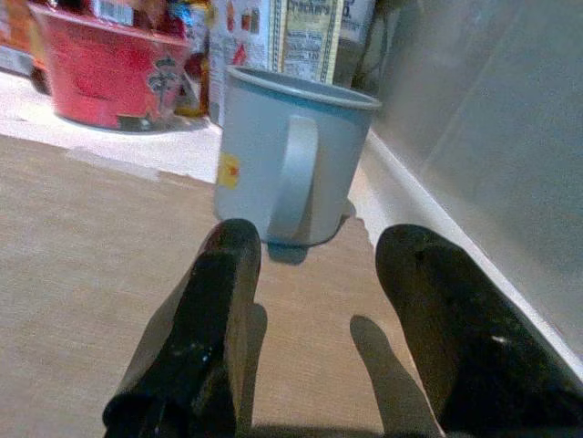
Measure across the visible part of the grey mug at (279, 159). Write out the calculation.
Actual size ≈ 7.2 cm
Edges: (219, 145), (353, 176)
Size in pixels = √((353 - 219)² + (176 - 145)²) = 138 px
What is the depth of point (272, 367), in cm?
12.1
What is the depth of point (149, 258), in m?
0.159
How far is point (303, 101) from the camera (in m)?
0.158
